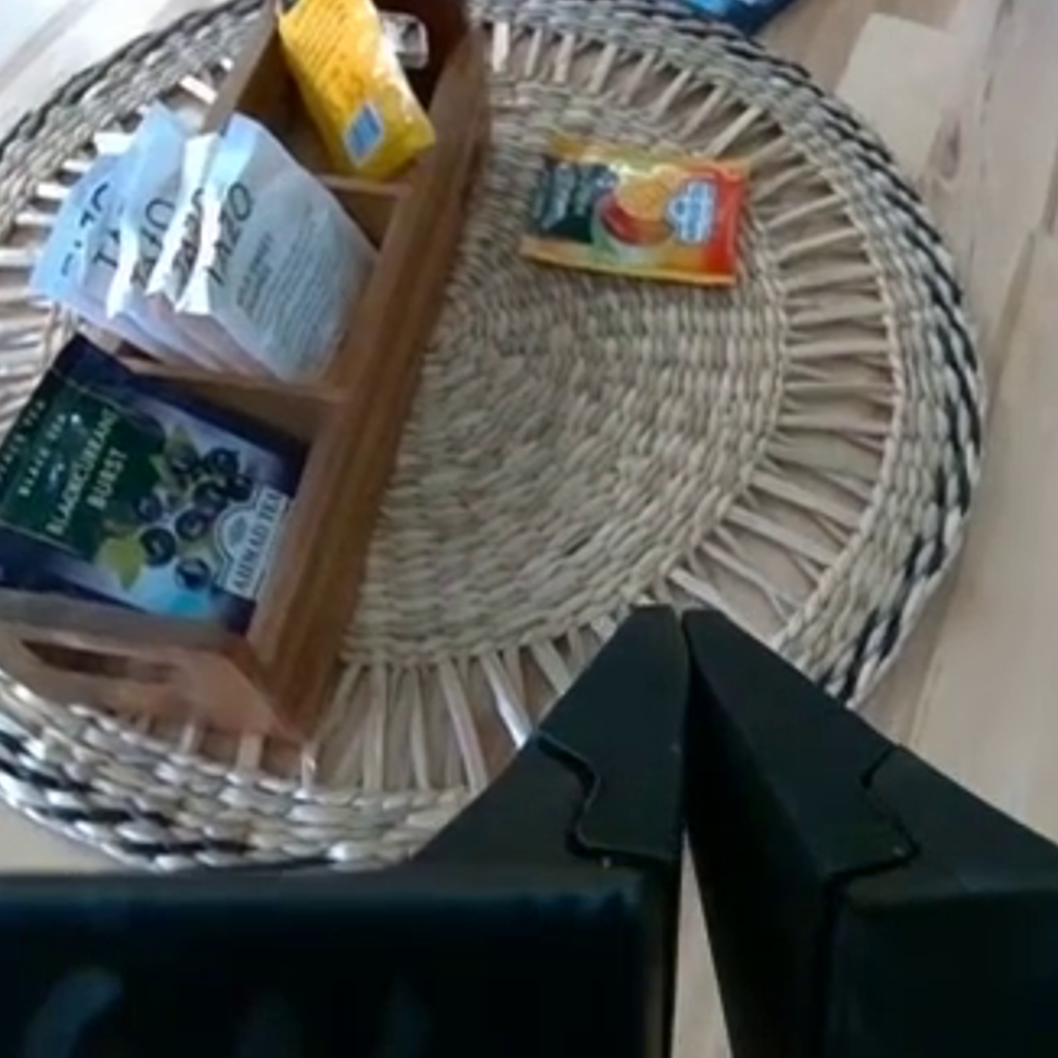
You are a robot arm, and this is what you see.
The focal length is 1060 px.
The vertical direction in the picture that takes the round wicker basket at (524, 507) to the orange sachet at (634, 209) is up.
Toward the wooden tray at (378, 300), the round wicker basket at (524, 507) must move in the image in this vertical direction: up.
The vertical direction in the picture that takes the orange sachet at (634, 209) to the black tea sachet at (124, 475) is down.
